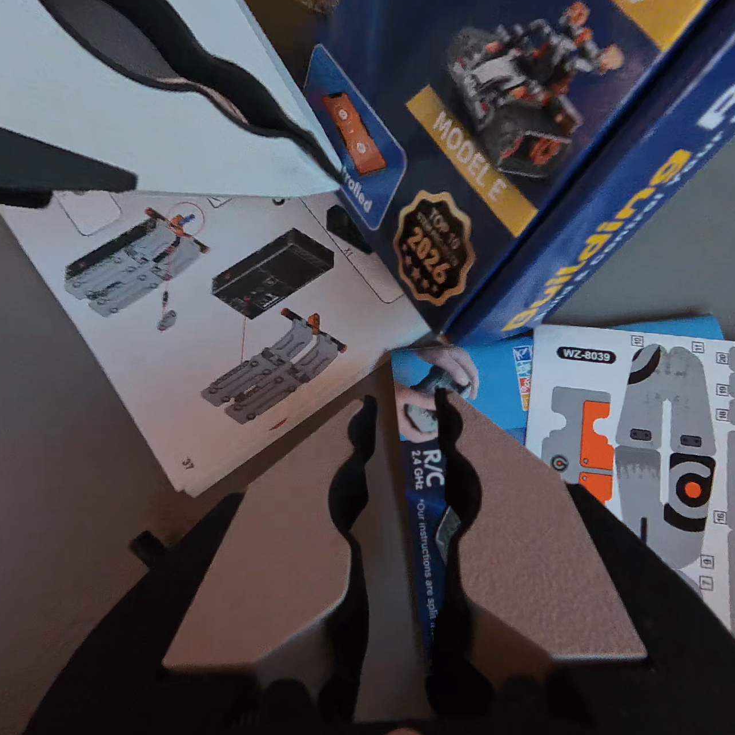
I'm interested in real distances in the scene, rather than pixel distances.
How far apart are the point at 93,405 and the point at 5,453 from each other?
0.115 feet

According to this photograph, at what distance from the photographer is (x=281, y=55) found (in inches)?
6.79

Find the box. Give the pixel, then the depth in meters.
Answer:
[546, 68], 0.104 meters

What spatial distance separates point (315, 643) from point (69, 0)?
12.33 inches

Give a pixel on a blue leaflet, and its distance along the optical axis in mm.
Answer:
[424, 484], 157 mm

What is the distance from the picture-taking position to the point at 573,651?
56 mm

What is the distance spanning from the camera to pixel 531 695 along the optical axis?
5.1cm

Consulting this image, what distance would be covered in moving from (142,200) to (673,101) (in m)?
0.193

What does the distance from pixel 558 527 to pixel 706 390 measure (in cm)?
11.9

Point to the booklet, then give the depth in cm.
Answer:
(220, 341), 18.9 cm

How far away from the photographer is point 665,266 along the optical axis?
180mm

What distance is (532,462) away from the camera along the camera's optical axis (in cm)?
9.7

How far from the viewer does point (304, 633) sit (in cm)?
6.3

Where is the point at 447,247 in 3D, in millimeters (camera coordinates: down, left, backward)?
(-32, -24, -134)

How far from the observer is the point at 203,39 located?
122 millimetres

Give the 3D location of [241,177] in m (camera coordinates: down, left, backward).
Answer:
(-0.047, 0.031, -0.132)

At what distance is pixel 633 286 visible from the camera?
0.178m
